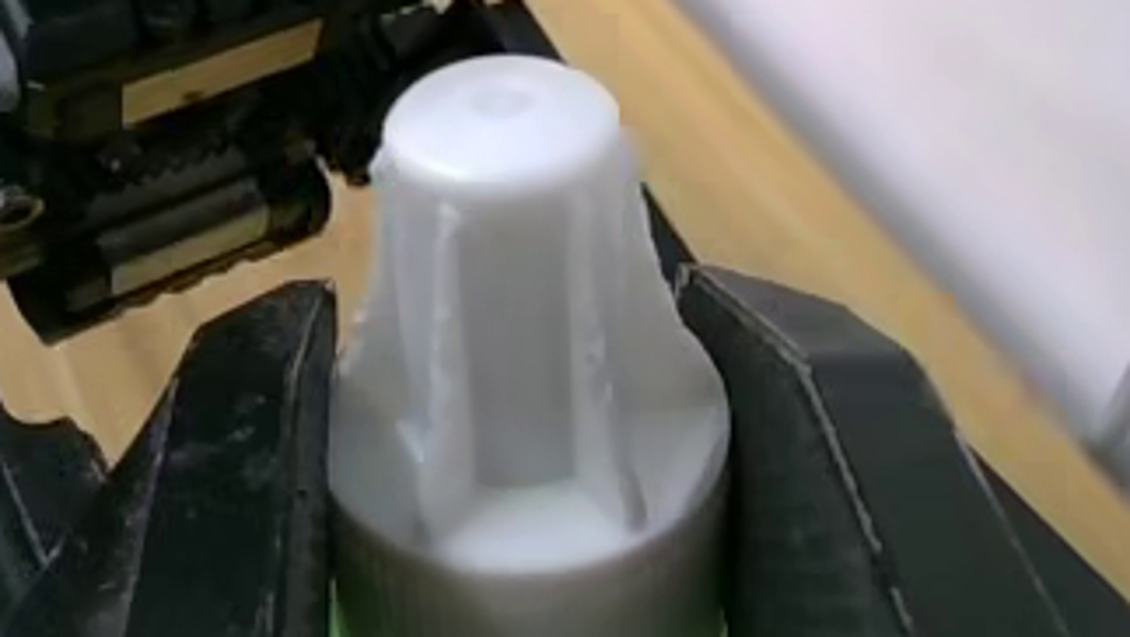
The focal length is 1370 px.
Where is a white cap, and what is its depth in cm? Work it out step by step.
Pixel: (530, 411)
Opposite edges: (332, 404), (727, 419)
Size in pixels = sqrt((727 - 332)^2 + (419 - 404)^2) = 395 px
Real size: about 2.4 cm
Distance from the camera = focal length * real size / size in pixels = 1370 * 2.4 / 395 = 8.3 cm
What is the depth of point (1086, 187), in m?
0.272
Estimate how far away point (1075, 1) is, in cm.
25.6
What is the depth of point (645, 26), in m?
0.381
